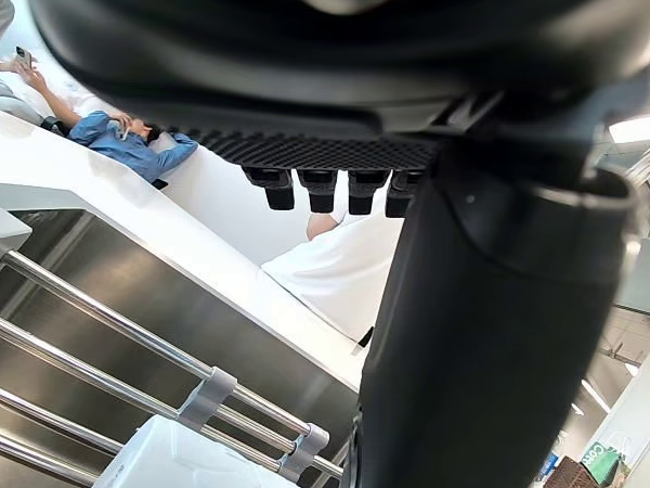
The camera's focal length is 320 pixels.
camera-to-surface at x=118, y=246 distance: 11.7 inches.
closer to viewer the surface at x=412, y=111 vs the surface at x=312, y=167: The surface at x=412, y=111.
depth reading for the surface at x=109, y=88: 1.9 inches.
the surface at x=325, y=247 camera range: 39.7 inches.
distance camera to the surface at x=451, y=103: 1.8 inches.
depth reading for the surface at x=359, y=420: 2.9 inches.
distance from the surface at x=312, y=167 to the surface at x=451, y=103: 2.0 inches.
